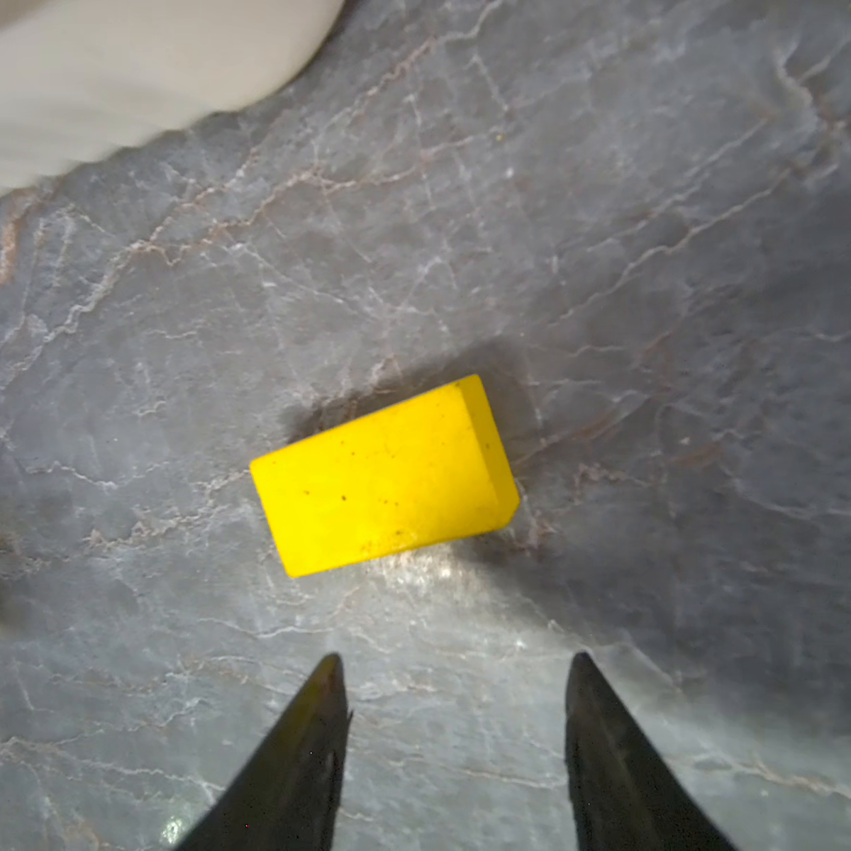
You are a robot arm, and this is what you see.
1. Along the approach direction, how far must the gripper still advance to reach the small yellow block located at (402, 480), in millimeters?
25 mm.
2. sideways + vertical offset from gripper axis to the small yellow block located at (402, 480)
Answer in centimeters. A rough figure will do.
Left by 1 cm and up by 3 cm.
